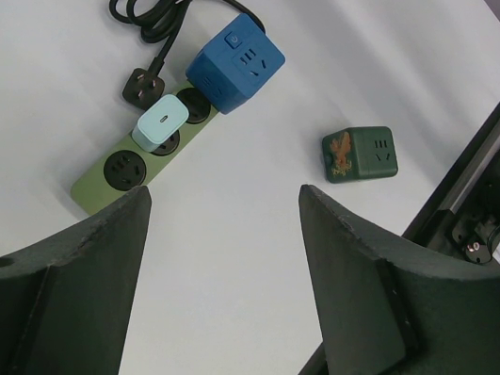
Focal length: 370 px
Q1. Imagine wiping the image blank with a sideways stroke beginning at the left border. Does the pale blue plug located at (x=166, y=116) vanish ahead of the centre point?
A1. yes

Q2. Would denying that the pale blue plug located at (x=166, y=116) is to the left of the dark green plug located at (x=357, y=153) be a mistake?
A2. yes

